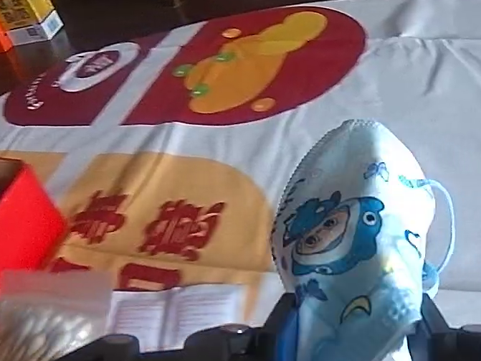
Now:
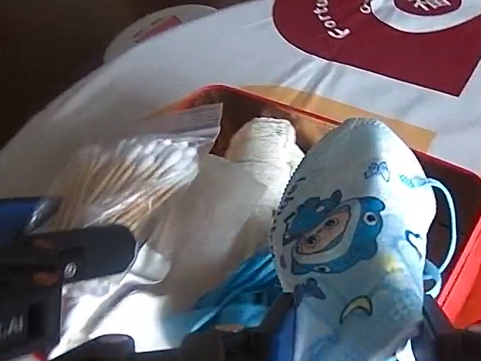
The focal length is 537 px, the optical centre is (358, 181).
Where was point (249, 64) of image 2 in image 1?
out of view
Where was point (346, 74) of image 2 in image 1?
[30, 131]
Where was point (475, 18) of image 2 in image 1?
[123, 66]
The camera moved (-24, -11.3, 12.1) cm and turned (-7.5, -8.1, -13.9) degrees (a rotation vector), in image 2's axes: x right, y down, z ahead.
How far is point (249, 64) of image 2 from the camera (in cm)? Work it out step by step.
Same point in image 1: out of view, so can't triangulate
Estimated depth ≈ 41.9 cm
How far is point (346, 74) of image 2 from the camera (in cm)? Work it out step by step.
Same point in image 1: (30, 131)
Lens distortion: too large to triangulate
Estimated depth ≈ 40.0 cm
